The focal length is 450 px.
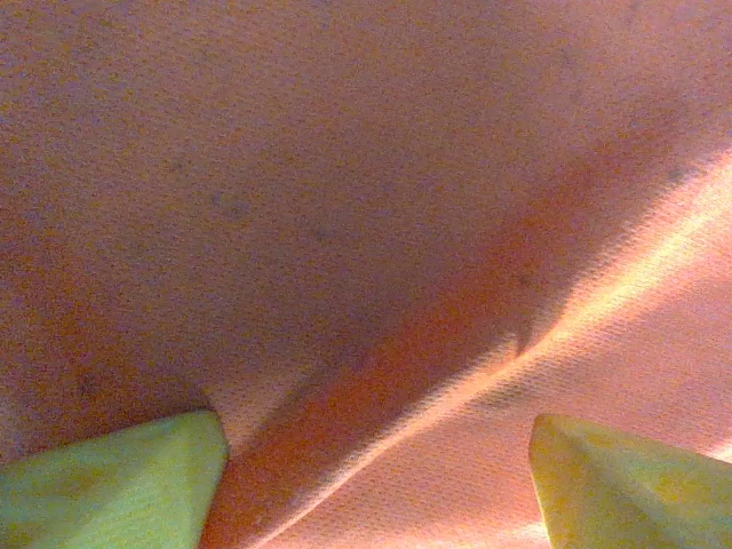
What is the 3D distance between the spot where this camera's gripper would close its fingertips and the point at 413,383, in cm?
1.4

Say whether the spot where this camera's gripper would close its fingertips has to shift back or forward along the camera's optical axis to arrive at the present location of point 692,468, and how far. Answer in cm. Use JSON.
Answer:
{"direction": "back", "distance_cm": 2.5}

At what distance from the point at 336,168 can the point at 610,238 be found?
0.187 feet

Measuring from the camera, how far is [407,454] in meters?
0.10

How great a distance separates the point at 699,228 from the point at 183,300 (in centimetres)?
10.9

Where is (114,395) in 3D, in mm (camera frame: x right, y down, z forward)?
(-49, 24, 86)

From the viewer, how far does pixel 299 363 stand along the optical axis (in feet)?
0.30

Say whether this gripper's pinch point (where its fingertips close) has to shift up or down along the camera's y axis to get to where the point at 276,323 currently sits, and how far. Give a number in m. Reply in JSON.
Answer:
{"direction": "up", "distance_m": 0.025}

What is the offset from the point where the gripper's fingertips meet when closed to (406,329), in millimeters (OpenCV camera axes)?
(7, -23, 0)

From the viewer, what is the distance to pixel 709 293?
10.3 cm

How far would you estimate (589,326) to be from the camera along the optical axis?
0.10m

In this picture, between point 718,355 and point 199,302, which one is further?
point 718,355

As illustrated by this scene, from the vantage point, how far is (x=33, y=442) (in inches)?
3.38

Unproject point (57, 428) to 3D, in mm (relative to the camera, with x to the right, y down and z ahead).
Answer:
(-60, 30, 86)

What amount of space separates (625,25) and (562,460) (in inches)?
3.24

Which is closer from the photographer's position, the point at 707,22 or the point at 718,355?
the point at 707,22

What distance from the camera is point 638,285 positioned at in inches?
3.88

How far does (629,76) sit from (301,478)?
104mm

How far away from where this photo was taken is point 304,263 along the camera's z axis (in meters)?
0.09

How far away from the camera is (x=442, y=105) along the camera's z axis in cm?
8.2

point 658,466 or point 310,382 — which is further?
point 310,382

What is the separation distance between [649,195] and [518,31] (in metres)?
0.04

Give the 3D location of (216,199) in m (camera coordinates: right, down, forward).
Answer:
(-0.027, -0.013, 0.080)

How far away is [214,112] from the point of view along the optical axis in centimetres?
7.6

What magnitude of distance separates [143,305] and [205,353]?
1.5 cm
